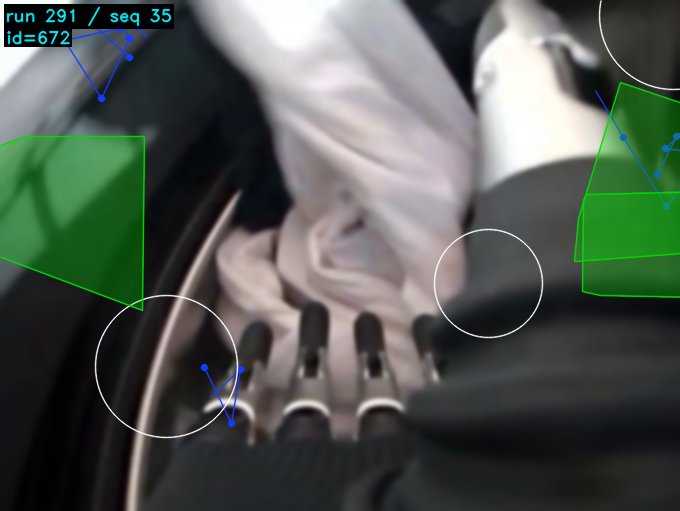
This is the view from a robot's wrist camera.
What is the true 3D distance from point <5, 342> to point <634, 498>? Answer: 19.3 centimetres
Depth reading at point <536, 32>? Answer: 9.9 centimetres
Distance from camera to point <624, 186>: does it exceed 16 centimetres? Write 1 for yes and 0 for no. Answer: 0
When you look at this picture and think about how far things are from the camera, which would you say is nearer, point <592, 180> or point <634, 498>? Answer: Point <634, 498>
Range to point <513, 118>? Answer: 8.7 centimetres
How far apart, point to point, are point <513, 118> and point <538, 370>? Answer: 6.1 centimetres
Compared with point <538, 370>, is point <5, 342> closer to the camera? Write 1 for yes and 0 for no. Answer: 0
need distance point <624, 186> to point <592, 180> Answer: 0.5 centimetres
